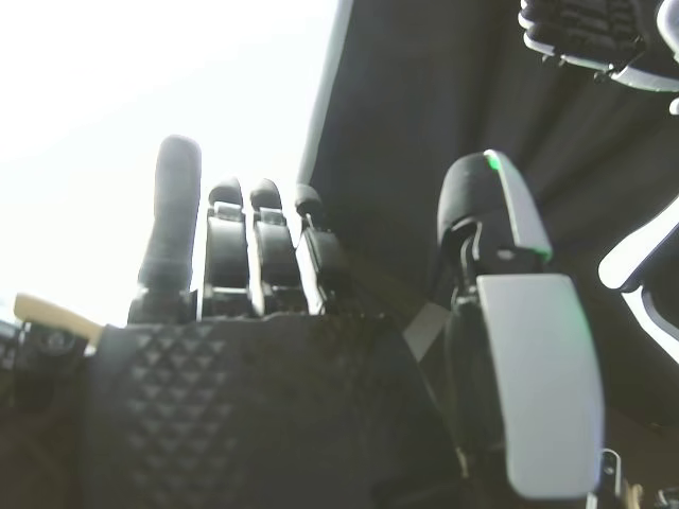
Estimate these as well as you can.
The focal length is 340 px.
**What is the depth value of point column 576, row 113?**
Roughly 75.6 cm.

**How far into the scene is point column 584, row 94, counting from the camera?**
Roughly 72.8 cm.

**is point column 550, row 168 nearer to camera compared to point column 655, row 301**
No.

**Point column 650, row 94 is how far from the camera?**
Roughly 65.8 cm.

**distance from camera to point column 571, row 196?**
Roughly 85.8 cm.

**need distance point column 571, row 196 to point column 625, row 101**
Roughly 24.2 cm.

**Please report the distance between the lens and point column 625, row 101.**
Roughly 68.9 cm.

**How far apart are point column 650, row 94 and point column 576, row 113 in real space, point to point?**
Roughly 13.9 cm.

